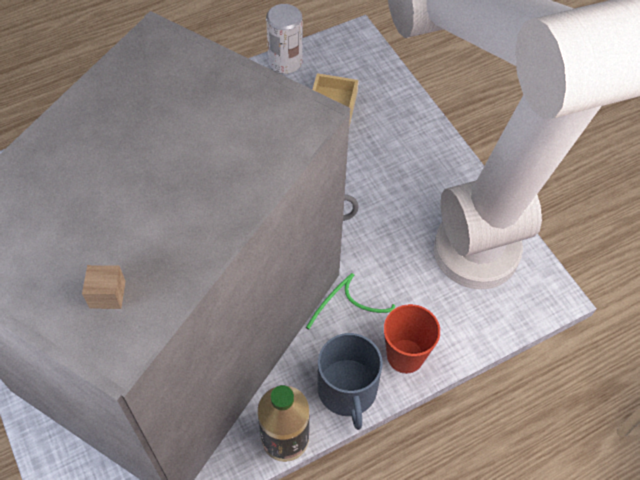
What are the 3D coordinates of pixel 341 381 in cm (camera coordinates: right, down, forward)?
(3.3, 21.6, 124.6)

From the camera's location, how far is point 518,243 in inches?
52.87

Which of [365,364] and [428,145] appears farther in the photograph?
[428,145]

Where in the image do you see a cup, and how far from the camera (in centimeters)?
(410, 337), 127.6 centimeters

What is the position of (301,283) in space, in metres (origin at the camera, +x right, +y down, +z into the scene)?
(-0.026, 0.062, 1.171)

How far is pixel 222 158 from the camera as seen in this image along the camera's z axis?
0.961 metres

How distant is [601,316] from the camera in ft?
7.665

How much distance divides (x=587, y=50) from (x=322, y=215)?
41.5 centimetres

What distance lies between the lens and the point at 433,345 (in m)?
1.190

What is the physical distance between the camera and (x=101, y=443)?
1.106 m

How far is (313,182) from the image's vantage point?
100.3 centimetres

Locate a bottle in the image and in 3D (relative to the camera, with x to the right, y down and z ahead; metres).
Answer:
(284, 423), at (-0.047, 0.241, 1.074)

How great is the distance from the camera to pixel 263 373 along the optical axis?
122.4 centimetres

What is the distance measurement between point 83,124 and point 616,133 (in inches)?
83.77

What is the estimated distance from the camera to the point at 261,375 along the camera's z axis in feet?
3.999

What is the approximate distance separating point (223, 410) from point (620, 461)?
4.545 feet

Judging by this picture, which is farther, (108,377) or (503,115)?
(503,115)

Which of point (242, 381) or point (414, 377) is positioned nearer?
point (242, 381)

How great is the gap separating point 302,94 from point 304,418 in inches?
16.73
